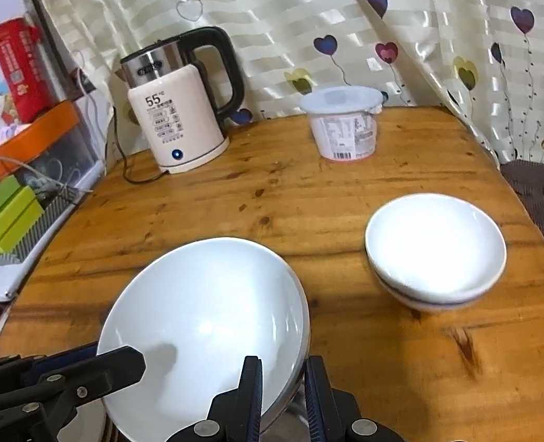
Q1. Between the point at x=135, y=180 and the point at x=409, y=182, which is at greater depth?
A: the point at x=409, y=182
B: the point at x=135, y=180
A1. B

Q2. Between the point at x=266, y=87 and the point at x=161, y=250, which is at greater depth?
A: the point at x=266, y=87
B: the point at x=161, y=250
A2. A

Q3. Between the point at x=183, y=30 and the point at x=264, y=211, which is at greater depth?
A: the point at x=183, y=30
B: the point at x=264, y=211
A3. A

